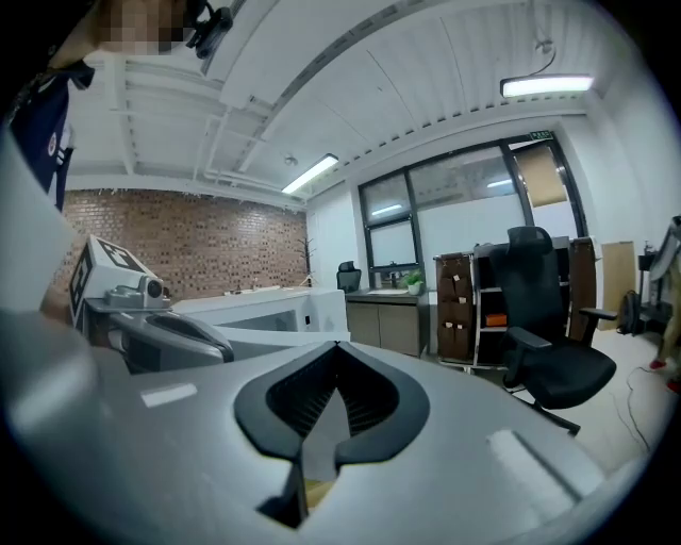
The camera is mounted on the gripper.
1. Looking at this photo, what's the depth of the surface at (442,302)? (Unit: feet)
3.7
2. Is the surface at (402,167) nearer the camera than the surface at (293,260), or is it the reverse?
surface at (402,167)
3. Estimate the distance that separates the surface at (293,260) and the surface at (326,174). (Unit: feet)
6.1
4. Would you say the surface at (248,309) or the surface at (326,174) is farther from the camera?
surface at (326,174)
